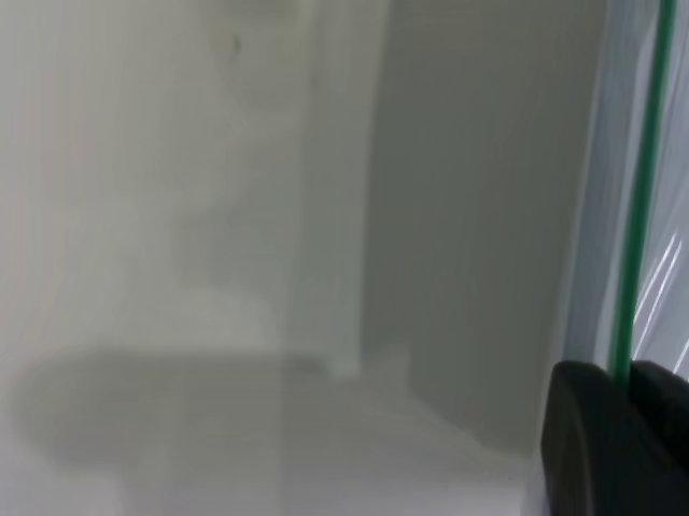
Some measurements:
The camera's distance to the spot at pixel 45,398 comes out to 20 centimeters.
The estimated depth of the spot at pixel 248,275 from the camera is 22 centimeters.
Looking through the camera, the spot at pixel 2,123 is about 20 centimeters away.
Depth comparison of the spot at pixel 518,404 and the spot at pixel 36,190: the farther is the spot at pixel 518,404.
